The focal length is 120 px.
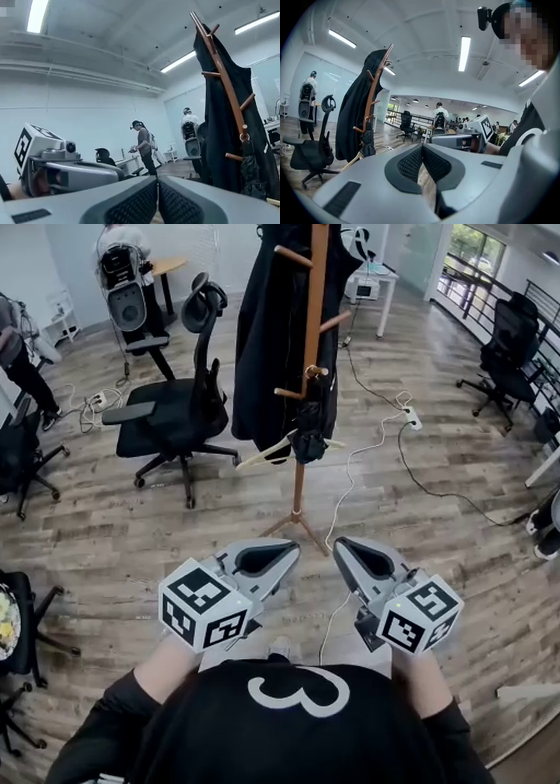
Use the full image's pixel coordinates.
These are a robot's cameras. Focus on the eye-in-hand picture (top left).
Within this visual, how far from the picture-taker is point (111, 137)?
2.964 meters

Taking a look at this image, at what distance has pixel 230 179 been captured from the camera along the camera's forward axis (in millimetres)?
419

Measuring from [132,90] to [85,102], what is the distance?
165.7 cm

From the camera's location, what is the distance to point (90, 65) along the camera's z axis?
9.653ft

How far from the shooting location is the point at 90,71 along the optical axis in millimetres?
2758

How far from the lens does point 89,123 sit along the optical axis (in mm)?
2755

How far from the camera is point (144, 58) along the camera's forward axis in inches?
154.81

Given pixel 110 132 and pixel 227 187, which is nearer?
pixel 227 187

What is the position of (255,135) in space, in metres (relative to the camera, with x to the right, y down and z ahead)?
(0.460, 0.089, 0.343)

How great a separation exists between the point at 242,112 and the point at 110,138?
9.460ft

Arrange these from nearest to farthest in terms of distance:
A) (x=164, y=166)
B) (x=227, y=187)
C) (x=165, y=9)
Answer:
(x=227, y=187)
(x=165, y=9)
(x=164, y=166)

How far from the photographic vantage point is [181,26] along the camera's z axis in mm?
2785

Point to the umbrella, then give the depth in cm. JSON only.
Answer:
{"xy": [251, 172], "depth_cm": 28.5}

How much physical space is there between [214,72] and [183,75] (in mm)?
4108

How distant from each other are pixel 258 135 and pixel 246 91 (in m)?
0.210

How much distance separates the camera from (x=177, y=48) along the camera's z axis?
341.4cm

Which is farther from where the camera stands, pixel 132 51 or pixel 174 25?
pixel 132 51

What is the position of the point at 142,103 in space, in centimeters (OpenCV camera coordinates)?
(7.7, -30.2, 412.9)
